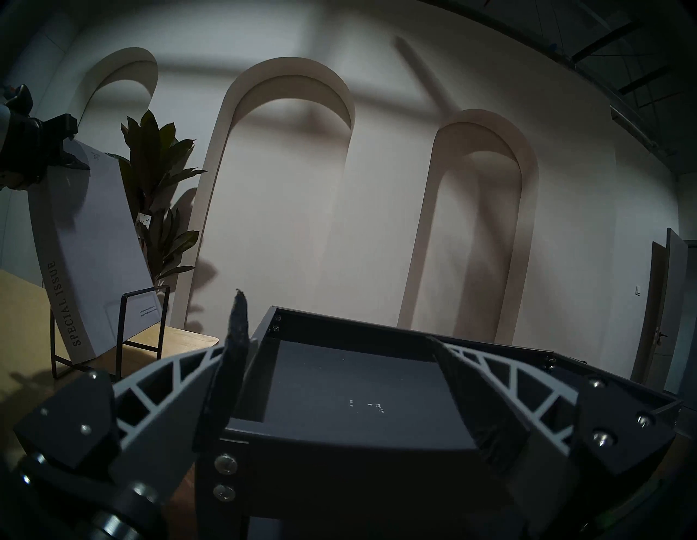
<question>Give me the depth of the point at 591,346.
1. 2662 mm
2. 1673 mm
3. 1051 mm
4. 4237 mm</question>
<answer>2</answer>
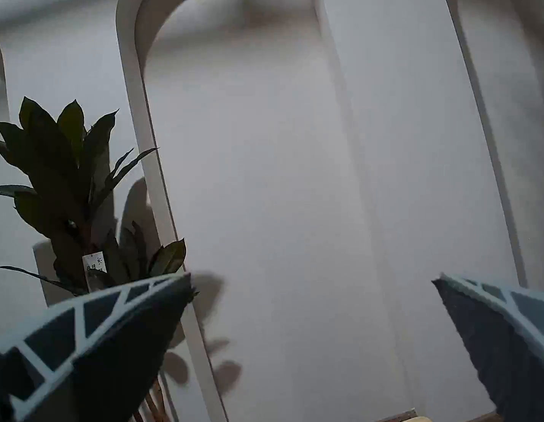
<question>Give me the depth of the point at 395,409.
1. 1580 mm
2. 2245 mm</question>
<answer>1</answer>
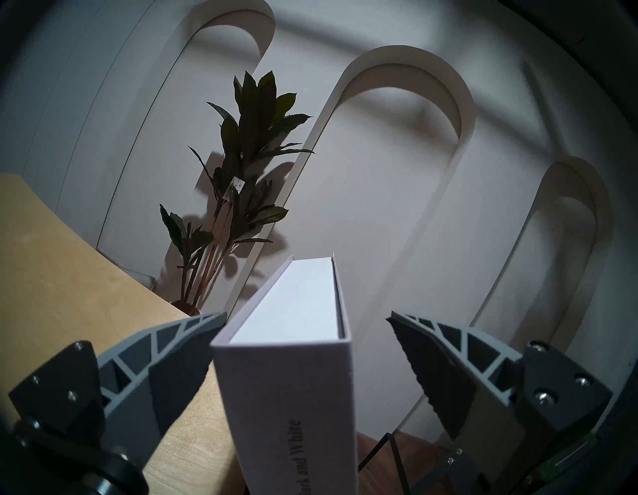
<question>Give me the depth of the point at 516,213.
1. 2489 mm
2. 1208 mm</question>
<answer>2</answer>
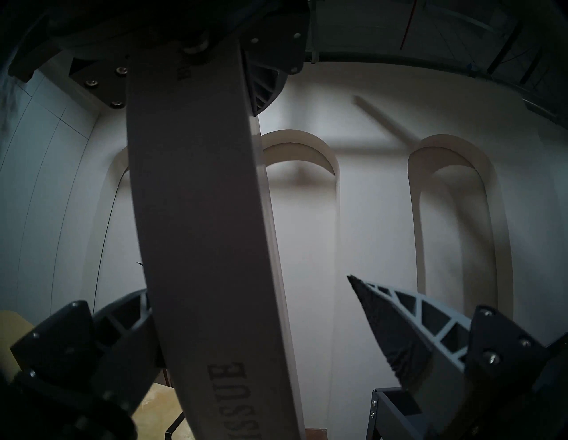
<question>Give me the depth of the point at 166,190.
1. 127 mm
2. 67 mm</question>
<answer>2</answer>
